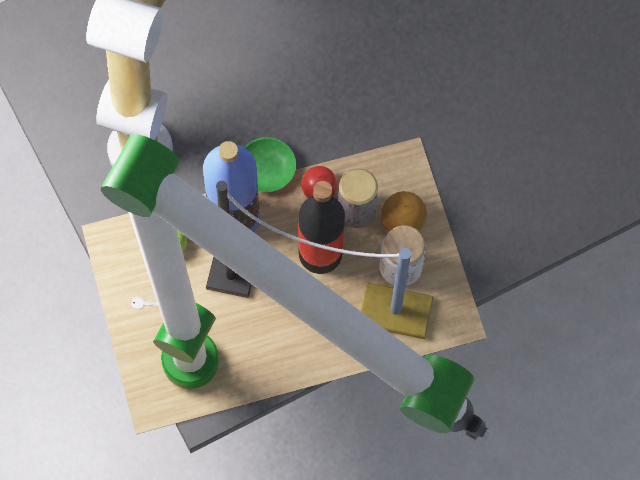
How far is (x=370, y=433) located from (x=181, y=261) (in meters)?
1.30

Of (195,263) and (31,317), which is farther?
(31,317)

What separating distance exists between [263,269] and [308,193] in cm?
82.8

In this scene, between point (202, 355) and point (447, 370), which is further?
point (202, 355)

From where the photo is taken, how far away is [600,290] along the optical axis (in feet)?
13.00

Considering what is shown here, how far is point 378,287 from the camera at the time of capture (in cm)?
317.4

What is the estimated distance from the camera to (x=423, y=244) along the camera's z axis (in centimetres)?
309.3

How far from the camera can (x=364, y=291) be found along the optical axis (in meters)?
3.19

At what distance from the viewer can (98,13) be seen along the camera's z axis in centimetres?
282.8

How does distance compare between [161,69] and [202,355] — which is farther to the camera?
[161,69]

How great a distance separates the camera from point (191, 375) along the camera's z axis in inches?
121.88

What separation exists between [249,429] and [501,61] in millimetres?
1000

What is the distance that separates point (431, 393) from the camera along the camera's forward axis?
2433 millimetres

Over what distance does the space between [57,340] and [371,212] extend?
1.01 metres

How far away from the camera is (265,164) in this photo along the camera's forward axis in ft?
10.70

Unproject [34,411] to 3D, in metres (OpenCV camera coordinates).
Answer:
(-0.597, 0.359, 3.857)

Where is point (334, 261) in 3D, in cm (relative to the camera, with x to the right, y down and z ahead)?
(2.5, 3.7, 316.0)
